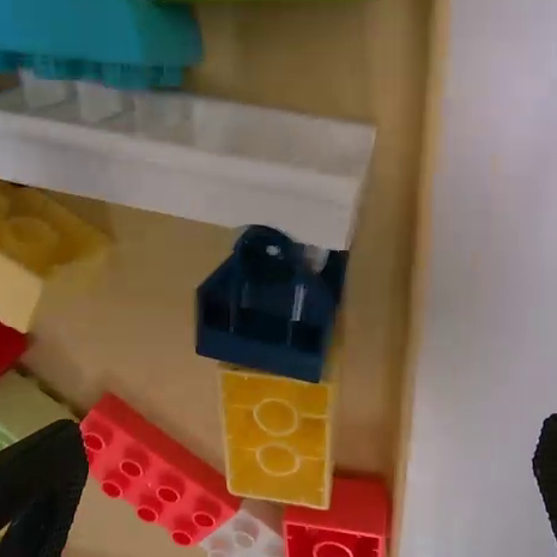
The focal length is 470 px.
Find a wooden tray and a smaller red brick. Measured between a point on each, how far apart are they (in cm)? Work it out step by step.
Wooden tray: pixel (413, 331), depth ≈ 13.6 cm
Smaller red brick: pixel (337, 520), depth ≈ 14.8 cm
Difference across the image ≈ 6.5 cm
Depth difference = 14.8 - 13.6 = 1.2 cm
Total distance = √(difference across the image² + depth difference²) = √(6.5² + 1.2²) = 6.6 cm
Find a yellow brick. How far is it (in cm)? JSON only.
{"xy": [277, 443], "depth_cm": 13.6}
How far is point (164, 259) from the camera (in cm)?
14.5
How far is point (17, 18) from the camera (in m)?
0.089
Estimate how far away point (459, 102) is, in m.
0.113
